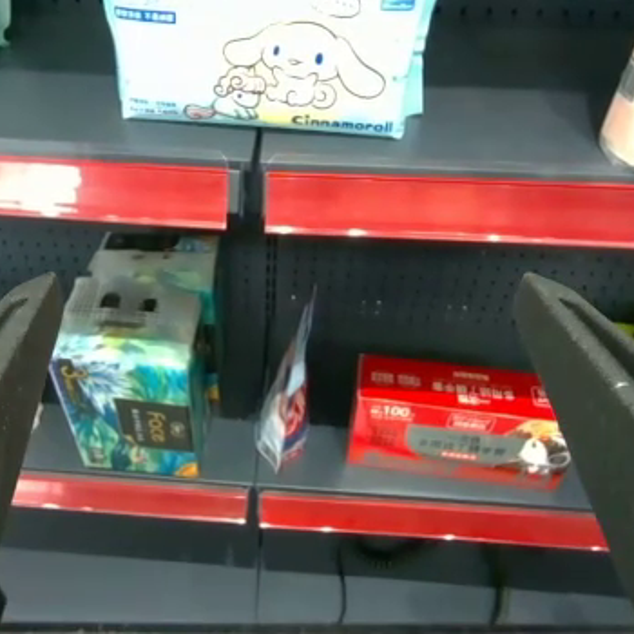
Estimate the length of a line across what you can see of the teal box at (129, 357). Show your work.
Real span ~ 21.4 cm
Opposite edges: (129, 279), (129, 470)
Span in pixels = 470 - 279 = 191 px
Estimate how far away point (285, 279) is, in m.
0.788
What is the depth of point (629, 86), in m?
0.377
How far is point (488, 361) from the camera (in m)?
0.839
